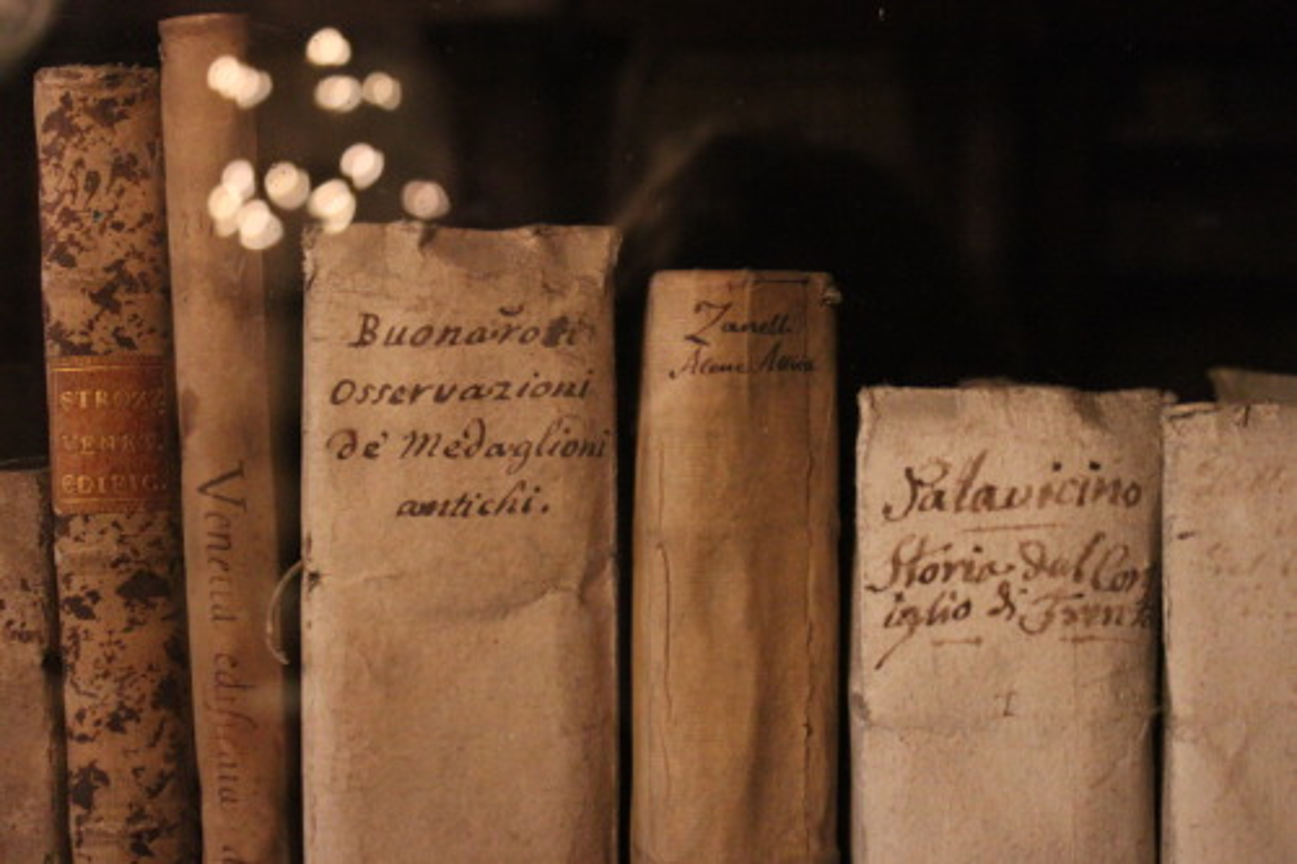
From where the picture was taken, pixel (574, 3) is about 53.0 cm away.
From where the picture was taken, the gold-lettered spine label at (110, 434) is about 48.9 cm away.
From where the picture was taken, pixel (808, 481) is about 49.2 cm away.
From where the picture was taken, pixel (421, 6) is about 52.7 cm away.
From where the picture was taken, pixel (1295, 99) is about 53.3 cm away.
